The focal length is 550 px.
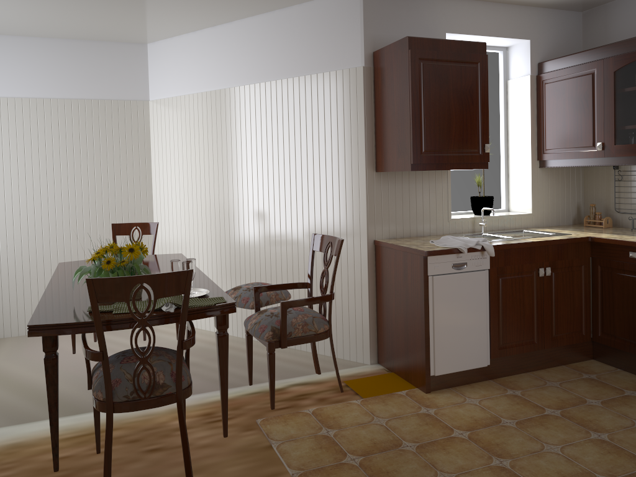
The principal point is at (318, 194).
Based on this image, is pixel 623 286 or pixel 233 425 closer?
pixel 233 425

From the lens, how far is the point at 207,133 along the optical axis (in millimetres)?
4420

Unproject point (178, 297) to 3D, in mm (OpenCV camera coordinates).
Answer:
(-543, 402, 2138)

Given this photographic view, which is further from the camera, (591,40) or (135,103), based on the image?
(135,103)

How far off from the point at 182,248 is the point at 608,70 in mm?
3444

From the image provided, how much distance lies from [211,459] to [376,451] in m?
0.74

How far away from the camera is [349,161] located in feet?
11.9

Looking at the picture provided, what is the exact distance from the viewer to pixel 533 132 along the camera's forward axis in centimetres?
407

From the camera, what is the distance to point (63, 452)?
8.37 ft

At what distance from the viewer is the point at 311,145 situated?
381 centimetres

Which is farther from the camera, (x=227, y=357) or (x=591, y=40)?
(x=591, y=40)

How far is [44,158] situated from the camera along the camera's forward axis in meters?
4.55

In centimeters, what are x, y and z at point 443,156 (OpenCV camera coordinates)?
(74, -22, 325)

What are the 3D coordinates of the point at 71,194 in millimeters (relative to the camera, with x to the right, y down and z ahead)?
(-2077, 1, 4630)

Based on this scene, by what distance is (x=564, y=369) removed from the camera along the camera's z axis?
3.40m

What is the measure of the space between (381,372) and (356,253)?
0.76 meters

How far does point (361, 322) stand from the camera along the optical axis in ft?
11.9

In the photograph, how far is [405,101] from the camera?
322 centimetres

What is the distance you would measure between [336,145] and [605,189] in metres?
2.07

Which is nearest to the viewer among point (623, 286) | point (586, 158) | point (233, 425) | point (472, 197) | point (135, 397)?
point (135, 397)

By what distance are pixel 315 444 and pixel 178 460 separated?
2.02 feet

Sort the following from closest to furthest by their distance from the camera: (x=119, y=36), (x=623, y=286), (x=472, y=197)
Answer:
(x=623, y=286) → (x=472, y=197) → (x=119, y=36)

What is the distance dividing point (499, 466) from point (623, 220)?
93.8 inches
